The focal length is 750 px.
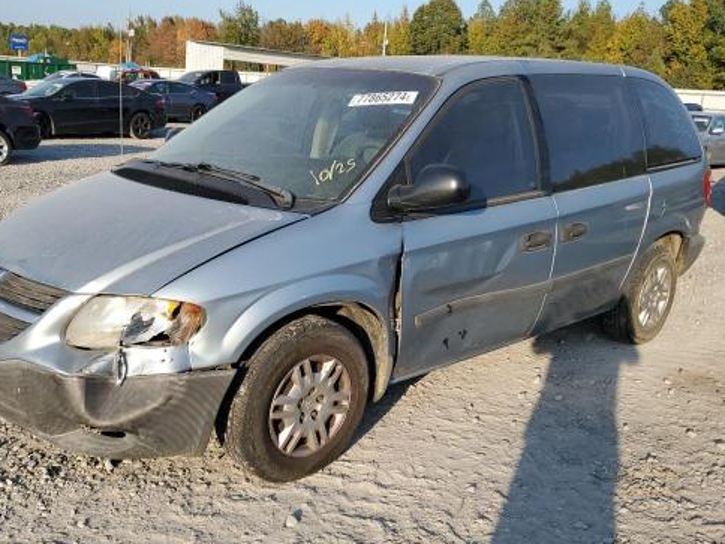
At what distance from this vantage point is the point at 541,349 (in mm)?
5267

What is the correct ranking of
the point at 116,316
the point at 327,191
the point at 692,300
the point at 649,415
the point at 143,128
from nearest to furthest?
the point at 116,316, the point at 327,191, the point at 649,415, the point at 692,300, the point at 143,128

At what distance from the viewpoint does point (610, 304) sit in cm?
514

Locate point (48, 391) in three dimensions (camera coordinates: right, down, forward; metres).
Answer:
(-1.21, 0.46, 2.84)

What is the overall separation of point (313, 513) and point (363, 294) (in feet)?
3.19

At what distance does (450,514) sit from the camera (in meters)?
3.23

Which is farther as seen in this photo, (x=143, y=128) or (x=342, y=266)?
(x=143, y=128)

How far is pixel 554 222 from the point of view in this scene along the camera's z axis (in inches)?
166

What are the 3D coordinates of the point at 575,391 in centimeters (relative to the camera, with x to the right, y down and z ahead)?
(131, 74, 461)

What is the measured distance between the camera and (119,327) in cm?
283

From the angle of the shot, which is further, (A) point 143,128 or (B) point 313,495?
(A) point 143,128

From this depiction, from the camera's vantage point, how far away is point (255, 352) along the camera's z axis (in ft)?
9.99

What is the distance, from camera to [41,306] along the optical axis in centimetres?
290

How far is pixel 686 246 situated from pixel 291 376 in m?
3.78

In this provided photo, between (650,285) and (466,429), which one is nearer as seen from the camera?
(466,429)

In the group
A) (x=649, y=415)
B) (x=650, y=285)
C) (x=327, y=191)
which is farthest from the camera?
(x=650, y=285)

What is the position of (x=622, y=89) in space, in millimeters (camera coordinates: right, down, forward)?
(1724, -1212, 5043)

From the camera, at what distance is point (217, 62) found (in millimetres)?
49927

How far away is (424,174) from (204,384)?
1404 millimetres

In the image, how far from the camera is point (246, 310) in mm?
2948

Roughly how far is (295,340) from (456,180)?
104 centimetres

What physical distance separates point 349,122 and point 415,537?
2053 millimetres

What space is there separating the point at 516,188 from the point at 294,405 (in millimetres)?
1723
